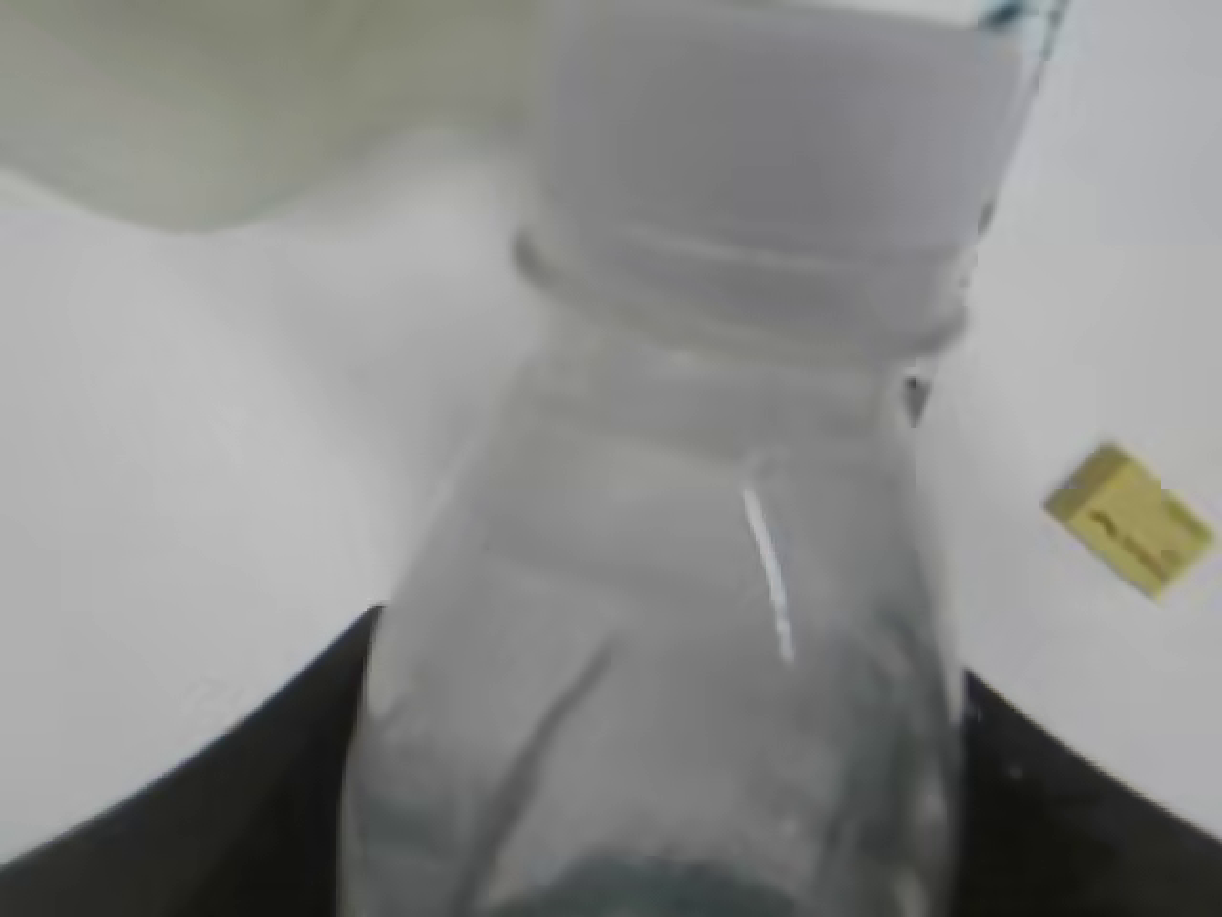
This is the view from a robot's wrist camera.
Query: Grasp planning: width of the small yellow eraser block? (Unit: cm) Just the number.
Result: 2.0
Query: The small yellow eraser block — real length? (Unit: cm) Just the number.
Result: 3.4
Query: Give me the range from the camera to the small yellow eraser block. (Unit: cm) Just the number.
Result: 21.7
